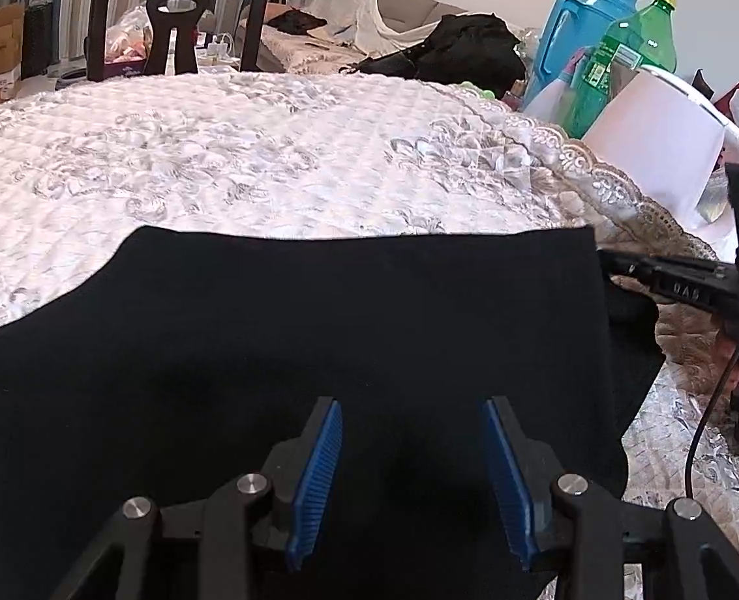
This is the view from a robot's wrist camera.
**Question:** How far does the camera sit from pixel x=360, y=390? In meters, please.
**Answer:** Approximately 0.167 m.

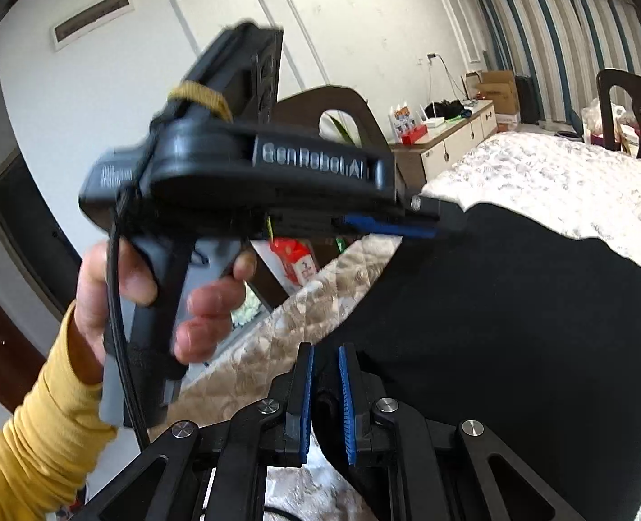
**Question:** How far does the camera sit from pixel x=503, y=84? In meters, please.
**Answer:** Approximately 1.994 m.

